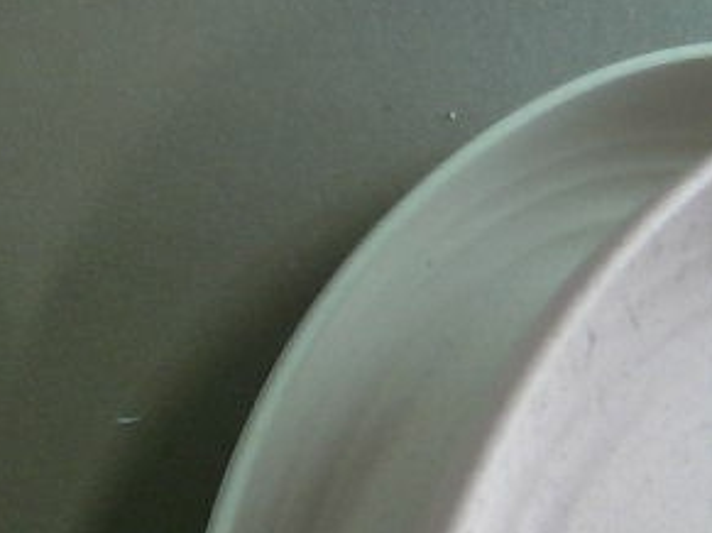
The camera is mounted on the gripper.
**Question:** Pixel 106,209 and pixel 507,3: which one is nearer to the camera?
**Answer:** pixel 106,209

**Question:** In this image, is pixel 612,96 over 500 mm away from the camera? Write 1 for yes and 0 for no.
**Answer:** 0

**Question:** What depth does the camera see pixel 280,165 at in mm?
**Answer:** 199 mm

